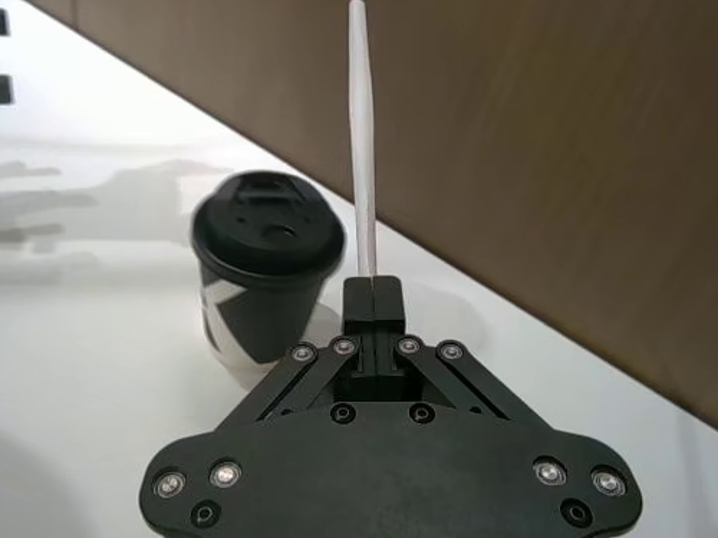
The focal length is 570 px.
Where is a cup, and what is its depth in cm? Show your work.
Pixel: (266, 234)
Endpoints: (201, 271), (333, 271)
Size in pixels = 333 - 201 = 132 px
Physical size ~ 7.2 cm
Distance from the camera = focal length * physical size / size in pixels = 570 * 7.2 / 132 = 31.1 cm
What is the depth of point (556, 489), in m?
0.10
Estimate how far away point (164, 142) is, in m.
0.55
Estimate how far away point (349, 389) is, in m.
0.15
